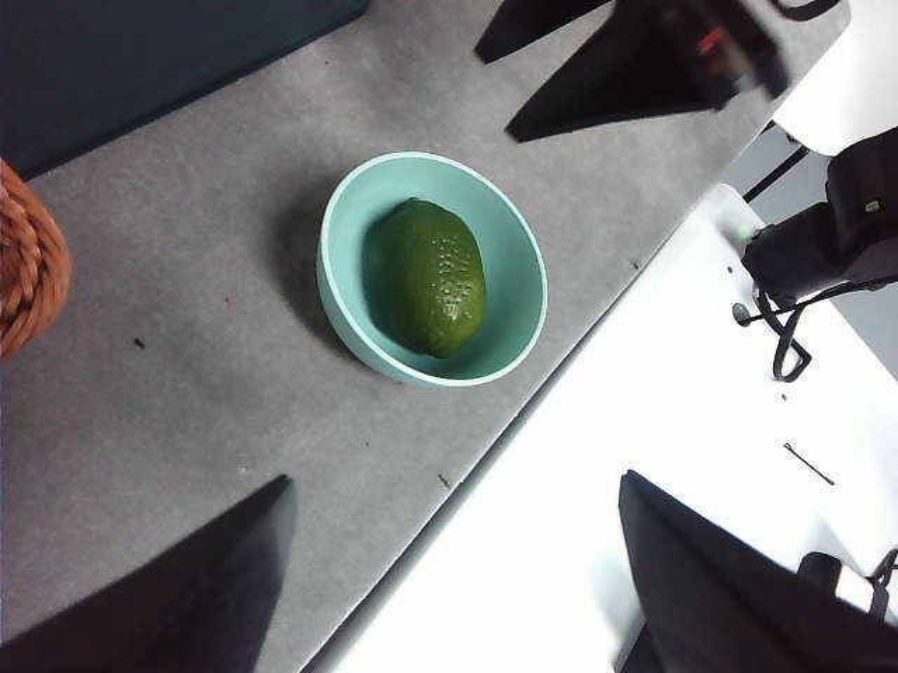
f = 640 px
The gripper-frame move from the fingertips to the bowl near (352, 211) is 5 centimeters to the left, 2 centimeters up and 22 centimeters forward.
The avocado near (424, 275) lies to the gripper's left.
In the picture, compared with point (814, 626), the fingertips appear higher.
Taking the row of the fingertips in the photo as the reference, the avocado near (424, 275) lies above it.
